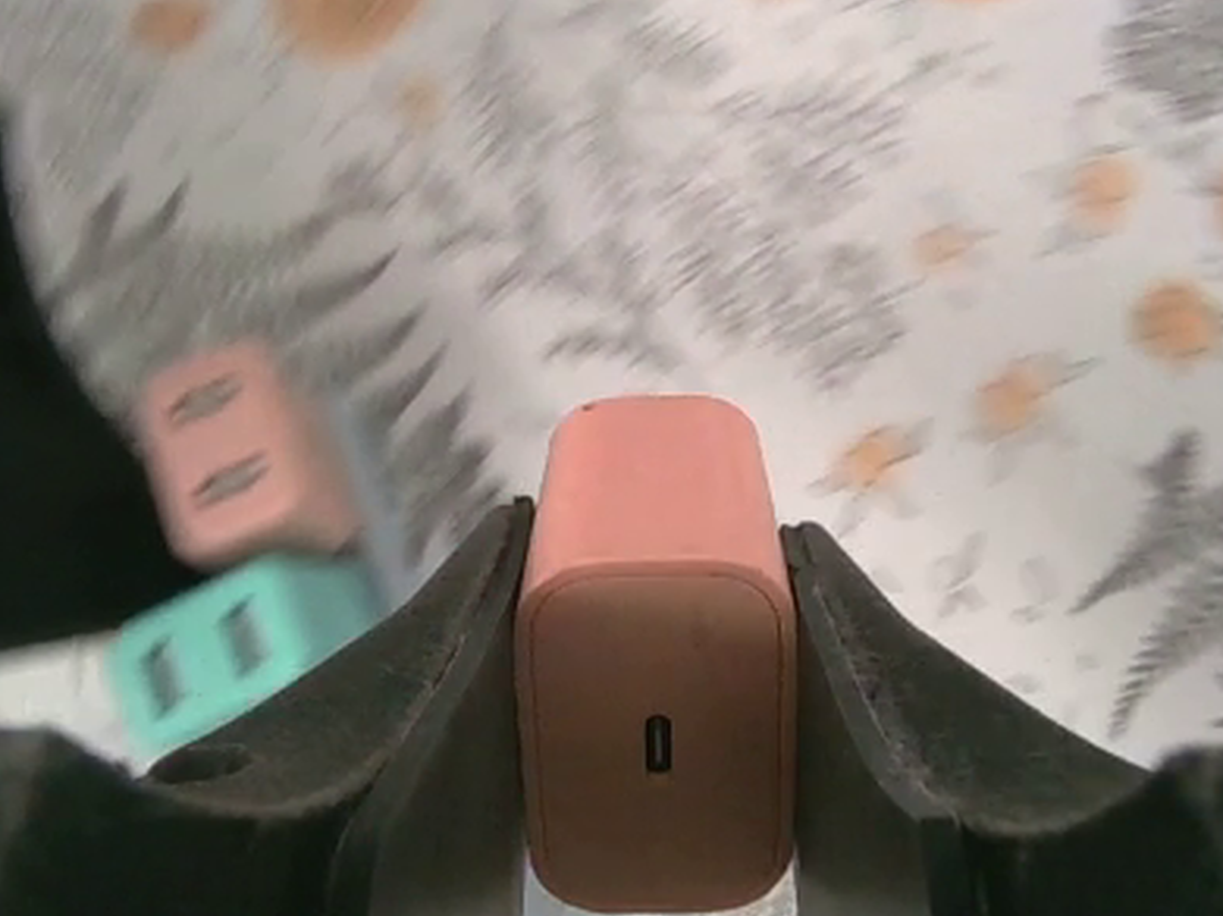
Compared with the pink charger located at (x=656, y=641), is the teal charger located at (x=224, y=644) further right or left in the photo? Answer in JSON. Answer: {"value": "left"}
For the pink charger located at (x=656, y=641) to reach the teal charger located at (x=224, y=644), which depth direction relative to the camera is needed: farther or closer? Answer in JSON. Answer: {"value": "farther"}
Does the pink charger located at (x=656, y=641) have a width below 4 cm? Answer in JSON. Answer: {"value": true}
